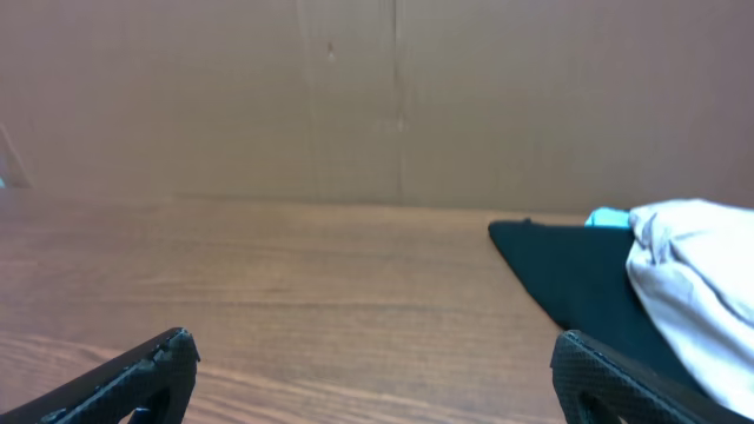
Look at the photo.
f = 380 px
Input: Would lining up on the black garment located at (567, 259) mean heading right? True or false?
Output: True.
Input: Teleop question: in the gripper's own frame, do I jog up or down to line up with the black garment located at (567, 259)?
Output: Down.
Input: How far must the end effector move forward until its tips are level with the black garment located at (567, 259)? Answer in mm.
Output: 315 mm.
